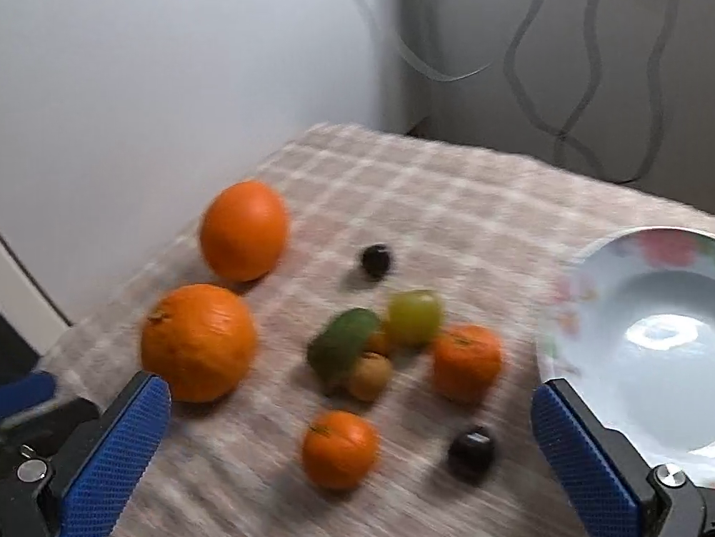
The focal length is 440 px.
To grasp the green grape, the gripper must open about three centimetres.
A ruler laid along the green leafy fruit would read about five centimetres.
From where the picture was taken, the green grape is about twenty-four centimetres away.
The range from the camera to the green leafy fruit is twenty-three centimetres.
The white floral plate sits nineteen centimetres from the camera.
